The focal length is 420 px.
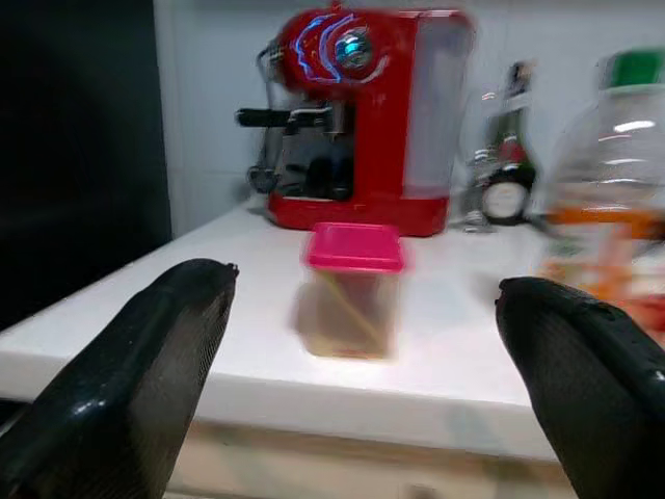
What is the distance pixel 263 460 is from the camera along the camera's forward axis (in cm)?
22.5

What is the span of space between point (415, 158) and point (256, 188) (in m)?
0.22

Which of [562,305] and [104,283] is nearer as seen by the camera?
[562,305]

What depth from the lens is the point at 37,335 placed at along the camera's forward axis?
0.792 feet

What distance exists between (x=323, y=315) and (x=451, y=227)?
41.4 centimetres

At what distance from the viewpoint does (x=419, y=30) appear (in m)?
0.48

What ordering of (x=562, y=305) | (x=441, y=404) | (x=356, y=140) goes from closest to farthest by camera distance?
(x=562, y=305) < (x=441, y=404) < (x=356, y=140)

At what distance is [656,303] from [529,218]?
0.44 m

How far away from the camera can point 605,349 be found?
6.7 cm

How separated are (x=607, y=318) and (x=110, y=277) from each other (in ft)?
1.13

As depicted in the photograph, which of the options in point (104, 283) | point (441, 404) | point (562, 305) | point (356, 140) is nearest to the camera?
point (562, 305)

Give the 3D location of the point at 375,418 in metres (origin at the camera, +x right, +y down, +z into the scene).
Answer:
(0.021, 0.088, 0.210)

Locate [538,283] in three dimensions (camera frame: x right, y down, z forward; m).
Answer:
(0.044, 0.009, 0.090)

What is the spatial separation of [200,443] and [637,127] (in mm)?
281

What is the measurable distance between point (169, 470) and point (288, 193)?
49.5cm

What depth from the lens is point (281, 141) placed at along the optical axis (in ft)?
1.84

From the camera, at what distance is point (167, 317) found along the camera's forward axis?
0.07m

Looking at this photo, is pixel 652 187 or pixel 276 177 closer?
pixel 652 187

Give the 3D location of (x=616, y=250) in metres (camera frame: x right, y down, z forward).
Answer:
(0.146, 0.003, 0.215)

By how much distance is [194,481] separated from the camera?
23.7cm

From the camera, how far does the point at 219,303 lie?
93 millimetres

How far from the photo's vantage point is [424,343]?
259 mm

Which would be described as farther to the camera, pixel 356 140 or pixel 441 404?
pixel 356 140
